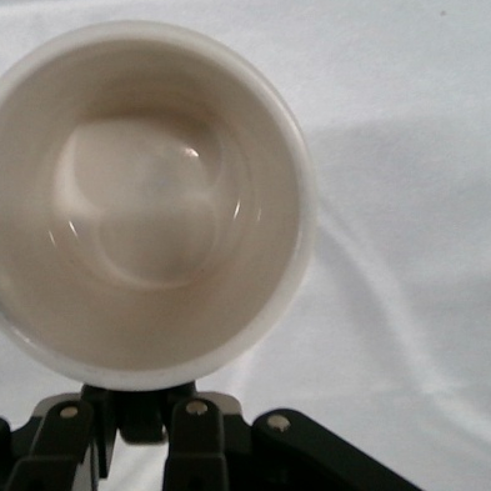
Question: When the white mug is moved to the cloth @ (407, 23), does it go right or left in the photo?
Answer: right

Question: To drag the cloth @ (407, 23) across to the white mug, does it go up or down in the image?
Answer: down

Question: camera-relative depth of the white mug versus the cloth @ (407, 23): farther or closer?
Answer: closer

